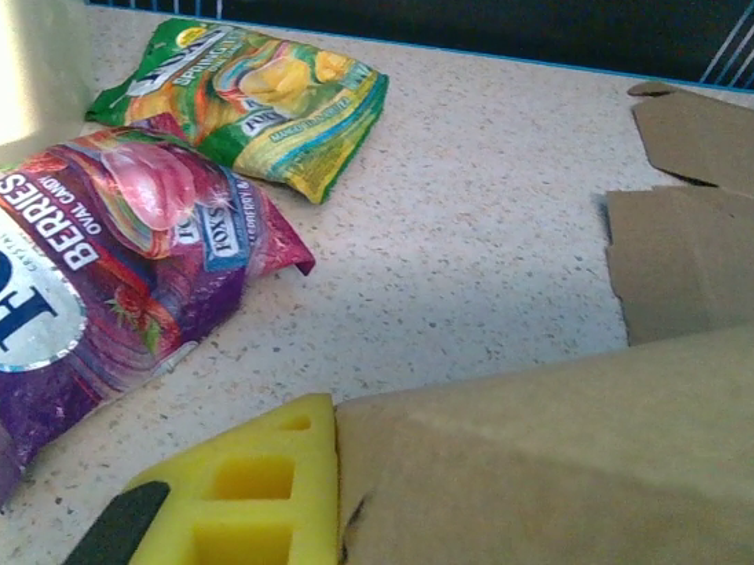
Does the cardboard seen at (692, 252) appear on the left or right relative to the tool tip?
right
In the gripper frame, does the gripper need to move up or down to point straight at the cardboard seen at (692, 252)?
down
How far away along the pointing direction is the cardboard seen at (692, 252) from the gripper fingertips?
19.3 centimeters
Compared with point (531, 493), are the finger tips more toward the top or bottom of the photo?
top
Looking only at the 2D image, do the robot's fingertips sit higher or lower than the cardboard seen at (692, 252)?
lower
